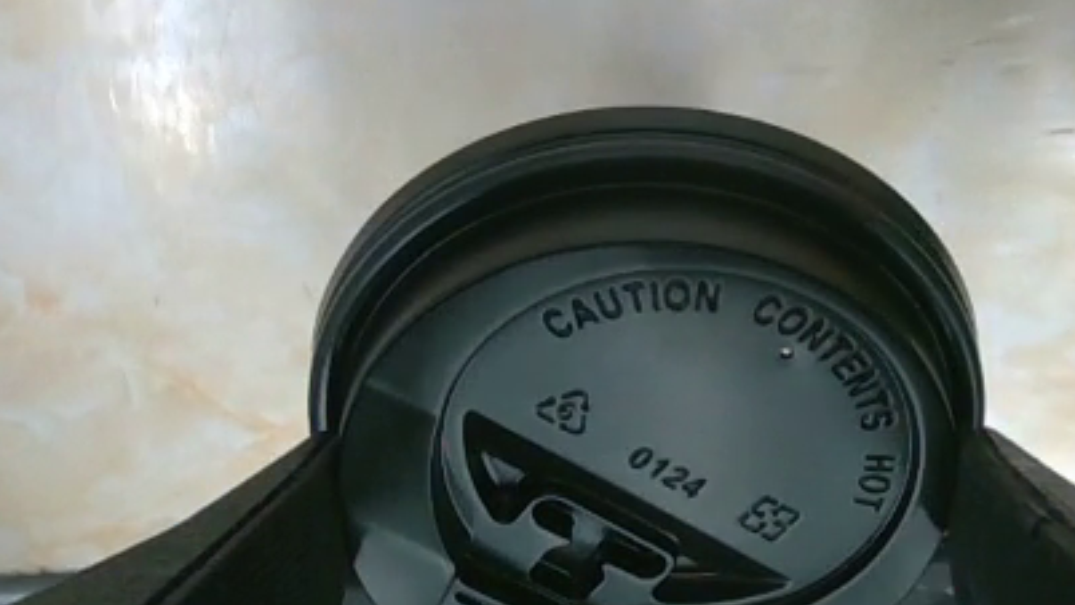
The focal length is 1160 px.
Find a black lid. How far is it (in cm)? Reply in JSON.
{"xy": [645, 373], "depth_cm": 13.6}
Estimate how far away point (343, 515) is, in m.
0.140
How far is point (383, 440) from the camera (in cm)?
13.9
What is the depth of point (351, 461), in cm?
14.0
